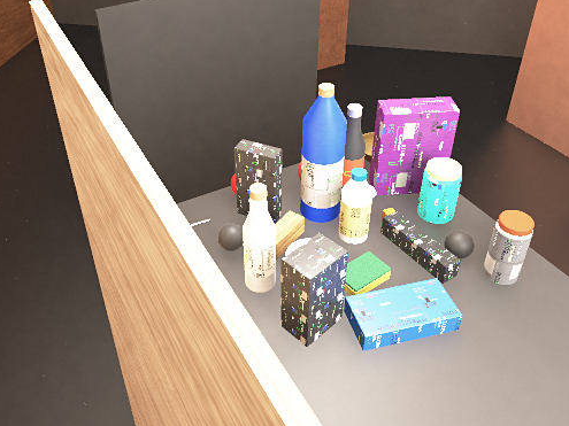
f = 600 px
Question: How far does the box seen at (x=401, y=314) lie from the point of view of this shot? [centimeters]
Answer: 107

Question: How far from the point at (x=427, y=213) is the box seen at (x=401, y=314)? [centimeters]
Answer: 30

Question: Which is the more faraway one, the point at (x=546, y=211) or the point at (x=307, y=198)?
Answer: point at (x=546, y=211)

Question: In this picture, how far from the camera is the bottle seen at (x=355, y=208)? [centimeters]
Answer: 120

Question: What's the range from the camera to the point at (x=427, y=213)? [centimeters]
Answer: 130

